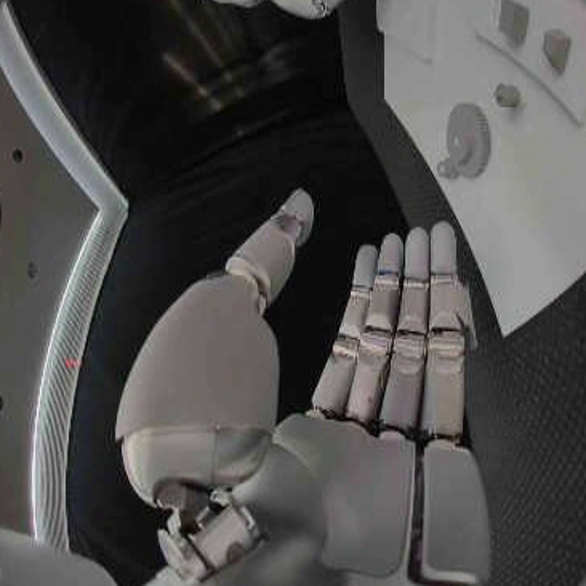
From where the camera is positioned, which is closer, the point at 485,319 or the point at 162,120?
the point at 485,319

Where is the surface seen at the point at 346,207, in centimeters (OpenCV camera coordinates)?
(25.9, -33.4, 100.0)

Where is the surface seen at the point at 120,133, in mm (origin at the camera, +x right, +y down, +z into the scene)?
(-1137, -835, 1011)

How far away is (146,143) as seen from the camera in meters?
1.15

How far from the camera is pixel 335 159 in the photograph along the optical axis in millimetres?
1140

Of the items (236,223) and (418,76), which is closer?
(418,76)

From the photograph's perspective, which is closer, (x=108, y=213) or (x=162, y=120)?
(x=162, y=120)

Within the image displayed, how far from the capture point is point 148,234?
53.78 inches

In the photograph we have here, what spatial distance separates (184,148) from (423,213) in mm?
1549

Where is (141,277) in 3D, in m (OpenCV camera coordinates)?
(-1.010, -0.081, 1.242)

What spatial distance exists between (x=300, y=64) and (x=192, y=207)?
0.97 m

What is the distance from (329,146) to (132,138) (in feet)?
4.29

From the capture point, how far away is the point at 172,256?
1215 millimetres

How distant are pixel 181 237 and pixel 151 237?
1.087ft

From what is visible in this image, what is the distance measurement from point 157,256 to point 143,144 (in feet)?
2.12

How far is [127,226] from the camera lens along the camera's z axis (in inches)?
59.15

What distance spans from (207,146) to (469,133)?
1585 millimetres

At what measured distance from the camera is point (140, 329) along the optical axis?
111.2cm

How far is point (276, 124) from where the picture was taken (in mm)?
1286

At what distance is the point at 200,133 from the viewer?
1226 mm

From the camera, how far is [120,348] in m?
1.12

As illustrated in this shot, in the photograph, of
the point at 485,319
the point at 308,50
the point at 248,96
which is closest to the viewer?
the point at 485,319

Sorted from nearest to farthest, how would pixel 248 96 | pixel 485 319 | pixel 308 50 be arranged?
pixel 485 319 < pixel 308 50 < pixel 248 96
